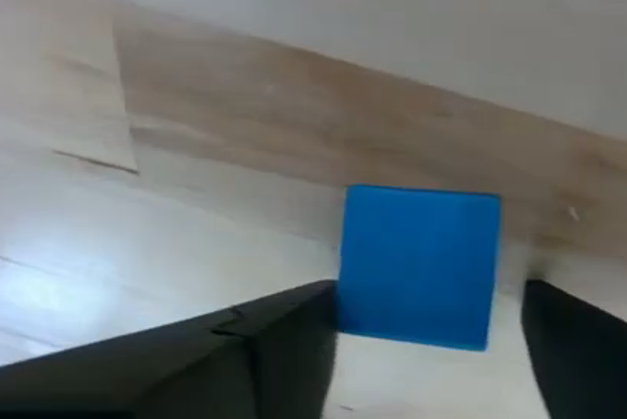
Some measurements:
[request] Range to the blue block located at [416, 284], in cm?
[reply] 9.6 cm
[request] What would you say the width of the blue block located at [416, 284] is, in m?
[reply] 0.030 m
